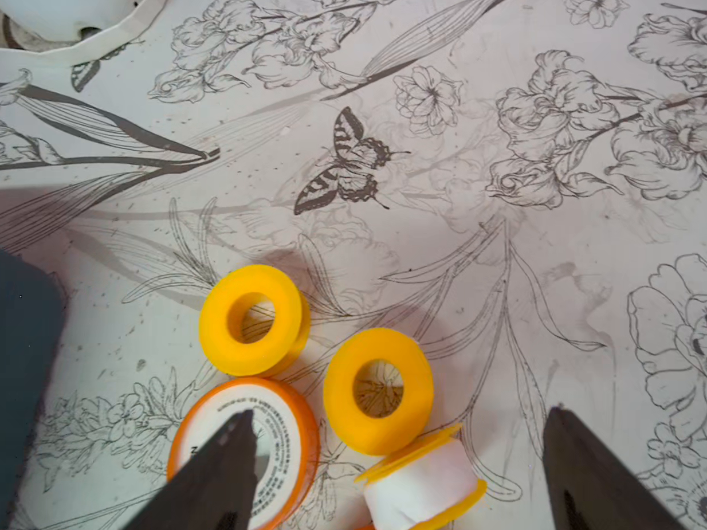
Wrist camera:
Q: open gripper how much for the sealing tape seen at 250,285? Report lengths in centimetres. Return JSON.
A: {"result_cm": 6.1}
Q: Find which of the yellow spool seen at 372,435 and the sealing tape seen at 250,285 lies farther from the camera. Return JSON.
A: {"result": "sealing tape"}
